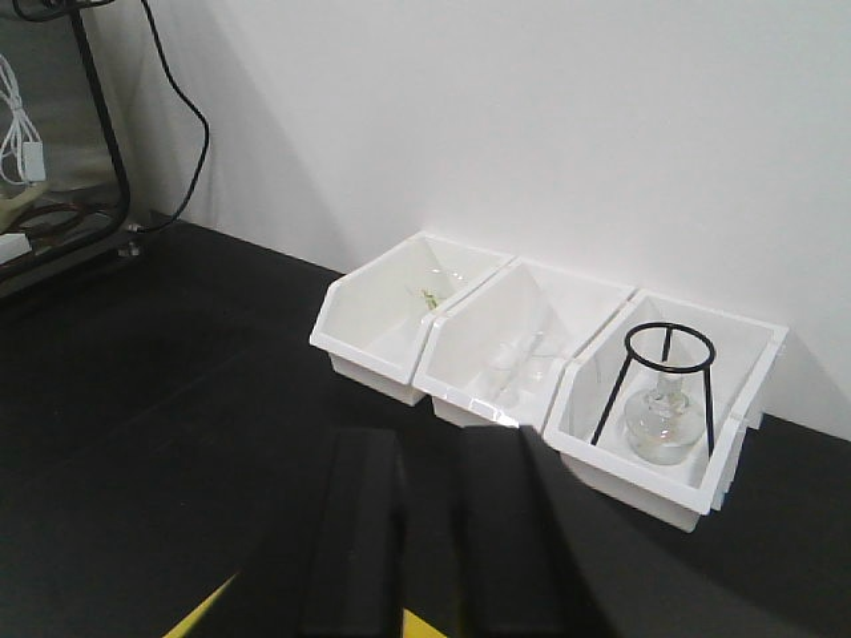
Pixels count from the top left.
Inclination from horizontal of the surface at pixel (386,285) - 82°
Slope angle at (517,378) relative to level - 4°
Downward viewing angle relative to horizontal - 32°
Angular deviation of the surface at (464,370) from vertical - 8°
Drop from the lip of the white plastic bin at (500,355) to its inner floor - 104 mm
